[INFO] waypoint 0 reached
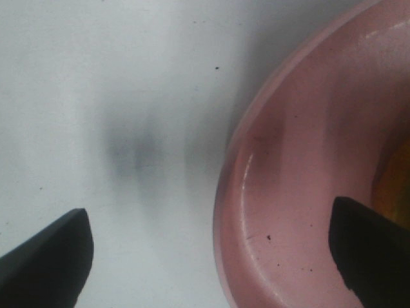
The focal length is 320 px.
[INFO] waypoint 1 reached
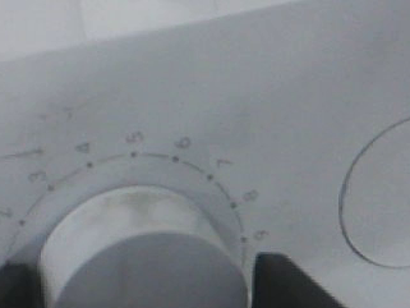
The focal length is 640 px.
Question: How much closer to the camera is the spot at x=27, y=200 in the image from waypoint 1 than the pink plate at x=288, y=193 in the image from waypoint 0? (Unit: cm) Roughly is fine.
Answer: 5cm.

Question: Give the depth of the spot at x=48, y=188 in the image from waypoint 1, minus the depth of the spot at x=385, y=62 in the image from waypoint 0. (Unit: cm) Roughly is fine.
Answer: -3cm.

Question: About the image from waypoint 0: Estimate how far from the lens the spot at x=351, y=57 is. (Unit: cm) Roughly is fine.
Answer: 14cm.

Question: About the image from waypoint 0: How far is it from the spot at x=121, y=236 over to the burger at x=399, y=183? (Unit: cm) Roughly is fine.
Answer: 14cm.

